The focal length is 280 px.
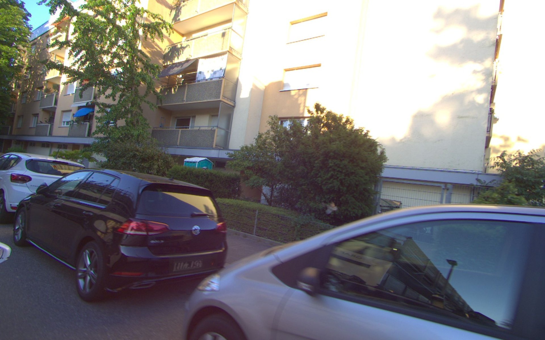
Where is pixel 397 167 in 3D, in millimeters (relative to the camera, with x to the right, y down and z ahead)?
(5764, -467, 13001)

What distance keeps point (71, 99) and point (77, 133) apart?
4611mm

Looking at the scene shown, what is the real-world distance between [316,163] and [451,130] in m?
8.38

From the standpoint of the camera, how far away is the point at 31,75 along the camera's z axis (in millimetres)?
31289

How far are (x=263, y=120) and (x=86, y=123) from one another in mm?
13848

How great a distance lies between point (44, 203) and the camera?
416 cm

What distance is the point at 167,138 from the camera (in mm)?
18063

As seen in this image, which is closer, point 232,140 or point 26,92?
point 232,140

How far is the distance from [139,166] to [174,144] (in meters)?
6.22

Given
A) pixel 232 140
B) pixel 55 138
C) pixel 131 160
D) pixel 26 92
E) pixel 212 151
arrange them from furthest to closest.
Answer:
pixel 26 92 > pixel 55 138 > pixel 232 140 > pixel 212 151 > pixel 131 160

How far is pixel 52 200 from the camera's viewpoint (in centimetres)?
411

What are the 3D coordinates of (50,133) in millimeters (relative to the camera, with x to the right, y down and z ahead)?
(-20383, -3911, 25619)

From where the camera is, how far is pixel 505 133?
22.3 m

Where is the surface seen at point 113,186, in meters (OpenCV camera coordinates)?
(-2.01, 0.11, 3.51)

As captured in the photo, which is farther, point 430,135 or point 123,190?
point 430,135

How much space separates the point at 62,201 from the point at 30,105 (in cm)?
3642

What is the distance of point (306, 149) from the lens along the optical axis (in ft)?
24.1

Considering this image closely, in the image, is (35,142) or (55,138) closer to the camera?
(55,138)

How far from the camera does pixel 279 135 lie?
30.6 ft

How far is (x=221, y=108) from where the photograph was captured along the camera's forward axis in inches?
625

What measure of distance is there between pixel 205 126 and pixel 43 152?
19890 mm

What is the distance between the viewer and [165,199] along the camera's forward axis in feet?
10.9

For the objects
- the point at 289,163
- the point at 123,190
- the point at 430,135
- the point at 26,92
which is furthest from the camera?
the point at 26,92
